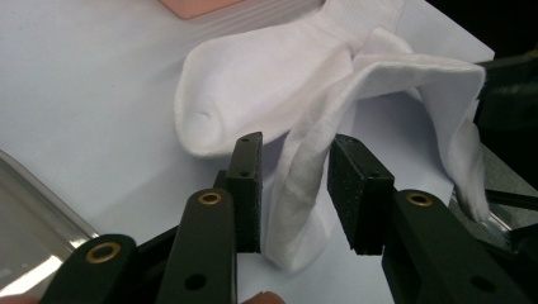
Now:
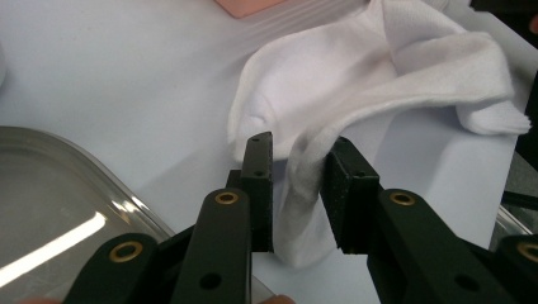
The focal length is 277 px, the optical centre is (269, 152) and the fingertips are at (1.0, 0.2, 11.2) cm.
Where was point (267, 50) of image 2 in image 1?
[210, 46]
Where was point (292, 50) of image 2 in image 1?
[239, 49]
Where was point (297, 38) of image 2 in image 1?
[244, 38]
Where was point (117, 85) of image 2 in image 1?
[48, 85]
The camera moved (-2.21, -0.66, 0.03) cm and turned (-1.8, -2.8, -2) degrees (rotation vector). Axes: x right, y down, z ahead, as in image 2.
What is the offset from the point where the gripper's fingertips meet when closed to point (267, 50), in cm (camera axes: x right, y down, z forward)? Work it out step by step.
Same point in image 1: (210, 46)
Lens distortion: small
Without the rotation = (210, 46) rotated by (1.8, 2.8, 2) degrees = (227, 35)
Shift in x = 227 - 267 = -40 px
Pixels from centre = 227 - 269 = -42 px
Depth = (focal length * move right - pixels from centre * move ahead) / shift = (277 * (-2.21) - (-42) * 0.03) / (-40) = (-612.17 - (-1.26)) / (-40) = -610.91 / (-40) = 15.3 cm
Right of the camera = (x - centre x) * depth / focal length = (267 - 269) * 15.3 / 277 = -0.1 cm
Down from the camera = (y - centre y) * depth / focal length = (50 - 152) * 15.3 / 277 = -5.6 cm
From the fingertips = (right, down, depth) - fingertips = (-0.1, -5.6, 15.3) - (1.0, 0.2, 11.2) = (-1.1, -5.8, 4.1) cm
Is that point where the fingertips would close? no
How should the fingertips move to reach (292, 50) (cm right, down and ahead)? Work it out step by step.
Same point in image 1: (239, 49)
Lens distortion: small
Without the rotation = (239, 49) rotated by (1.8, 2.8, 2) degrees = (256, 39)
Shift in x = 256 - 292 = -36 px
Pixels from centre = 256 - 269 = -13 px
Depth = (focal length * move right - pixels from centre * move ahead) / shift = (277 * (-2.21) - (-13) * 0.03) / (-36) = (-612.17 - (-0.39)) / (-36) = -611.78 / (-36) = 17.0 cm
Right of the camera = (x - centre x) * depth / focal length = (292 - 269) * 17.0 / 277 = 1.4 cm
Down from the camera = (y - centre y) * depth / focal length = (50 - 152) * 17.0 / 277 = -6.3 cm
From the fingertips = (right, down, depth) - fingertips = (1.4, -6.3, 17.0) - (1.0, 0.2, 11.2) = (0.4, -6.5, 5.8) cm
Is that point where the fingertips would close? no
